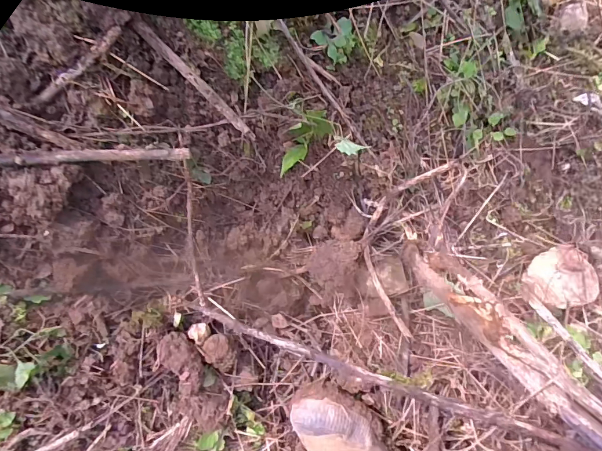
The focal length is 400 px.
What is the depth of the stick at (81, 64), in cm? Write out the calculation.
Edge pixels: (36, 106), (121, 28)
Real span ~ 10.3 cm
Span in the image = sqrt((121 - 36)**2 + (106 - 28)**2) = 115 px
Distance from the camera = focal length * real span / span in the image = 400 * 10.3 / 115 = 35.8 cm
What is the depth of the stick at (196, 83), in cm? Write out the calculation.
Edge pixels: (134, 20), (254, 139)
Real span ~ 16.5 cm
Span in the image = sqrt((254 - 134)**2 + (139 - 20)**2) = 169 px
Distance from the camera = focal length * real span / span in the image = 400 * 16.5 / 169 = 39.1 cm
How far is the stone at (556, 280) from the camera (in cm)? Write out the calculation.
Edge pixels: (521, 279), (598, 278)
Real span ~ 10.4 cm
Span in the image = sqrt((598 - 521)**2 + (279 - 278)**2) = 77 px
Distance from the camera = focal length * real span / span in the image = 400 * 10.4 / 77 = 54.0 cm
